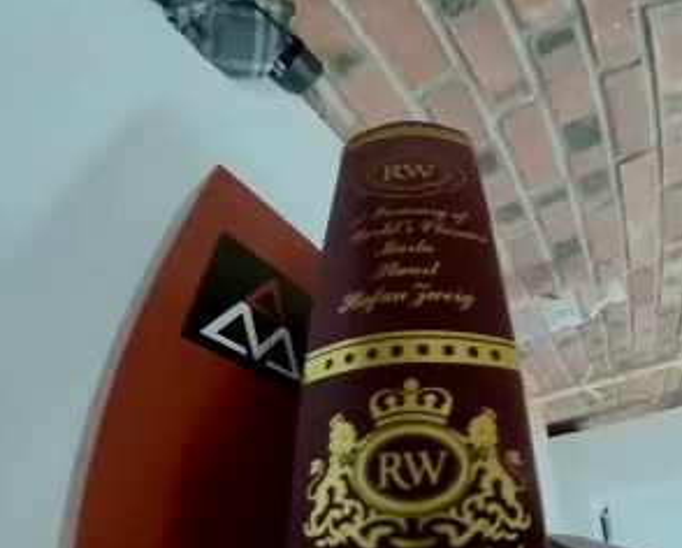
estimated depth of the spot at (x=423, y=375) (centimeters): 9
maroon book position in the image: (x=407, y=377)
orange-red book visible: Yes
